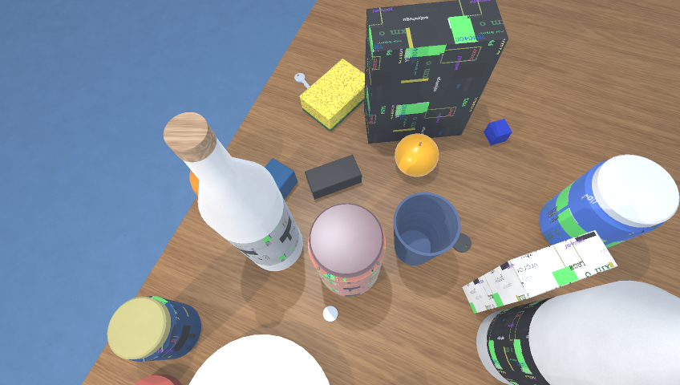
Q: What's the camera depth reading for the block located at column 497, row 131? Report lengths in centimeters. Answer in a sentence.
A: From the viewpoint of this photo, the block located at column 497, row 131 is 55.1 centimetres away.
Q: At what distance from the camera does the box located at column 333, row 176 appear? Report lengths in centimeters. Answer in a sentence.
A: From where the picture was taken, the box located at column 333, row 176 is about 53.2 centimetres away.
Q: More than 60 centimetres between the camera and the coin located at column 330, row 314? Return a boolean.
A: False
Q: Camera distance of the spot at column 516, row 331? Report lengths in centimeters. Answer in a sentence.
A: In camera coordinates, the spot at column 516, row 331 has a depth of 35.3 centimetres.
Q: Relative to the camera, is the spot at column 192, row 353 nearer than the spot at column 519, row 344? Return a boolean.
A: False
